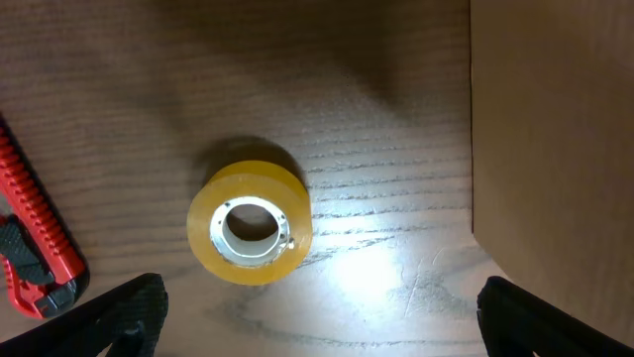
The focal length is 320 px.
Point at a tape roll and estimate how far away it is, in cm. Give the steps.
Position in the image: (252, 182)
Endpoints: (187, 222), (310, 222)
Span in pixels = 310 - 187 = 123 px
Physical span ≈ 5.2 cm
Distance from the camera = focal length × physical span / span in pixels = 320 × 5.2 / 123 = 13.5 cm
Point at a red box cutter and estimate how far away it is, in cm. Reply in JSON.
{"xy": [43, 262], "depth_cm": 14.9}
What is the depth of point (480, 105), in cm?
13.5
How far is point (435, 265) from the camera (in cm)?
17.0
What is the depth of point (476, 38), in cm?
12.9
